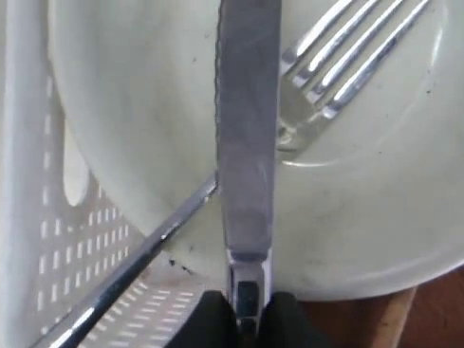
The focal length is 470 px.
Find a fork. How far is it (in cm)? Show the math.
Location: (317, 84)
Edge pixels: (306, 33), (365, 84)
Apparent size = √((365 − 306)² + (84 − 33)²) = 78 px
True size ≈ 2.4 cm
Distance from the camera = focal length × true size ÷ apparent size = 470 × 2.4 ÷ 78 = 14.5 cm
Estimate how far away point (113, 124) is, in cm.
12.5
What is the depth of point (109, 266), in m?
0.173
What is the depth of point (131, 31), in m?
0.129
